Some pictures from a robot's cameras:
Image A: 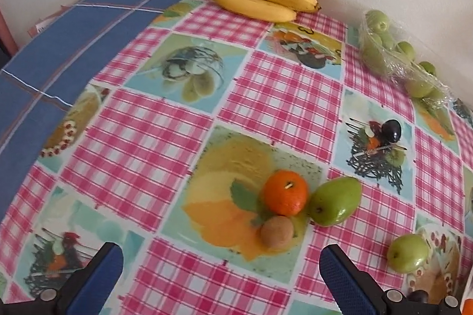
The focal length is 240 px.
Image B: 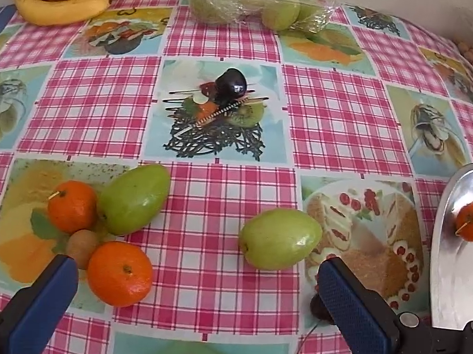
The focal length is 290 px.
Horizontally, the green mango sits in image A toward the right.
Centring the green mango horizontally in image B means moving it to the right.
